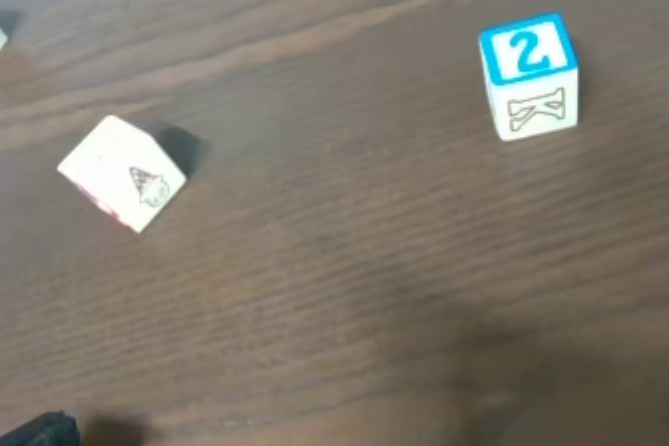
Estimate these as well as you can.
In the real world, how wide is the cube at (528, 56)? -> About 3.0 cm.
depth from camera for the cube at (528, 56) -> About 22.2 cm.
